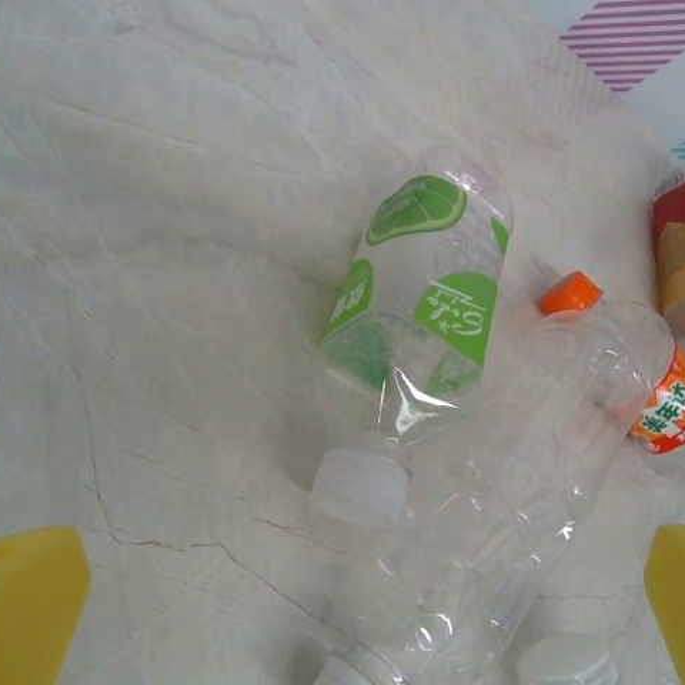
If the robot picked up the bottle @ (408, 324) and carried it over to the white cap @ (358, 485), would it move up or down in the image? Down
Is the white cap @ (358, 485) too big across to fit between gripper fingers set to 7.7 centimetres? (yes/no) No
